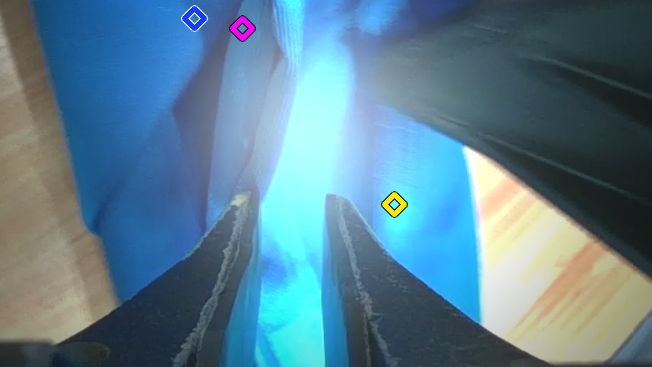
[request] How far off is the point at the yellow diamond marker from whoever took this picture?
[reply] That's 17.3 cm.
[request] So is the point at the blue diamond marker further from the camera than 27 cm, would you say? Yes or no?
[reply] No
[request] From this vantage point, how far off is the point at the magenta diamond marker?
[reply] Roughly 13.7 cm.
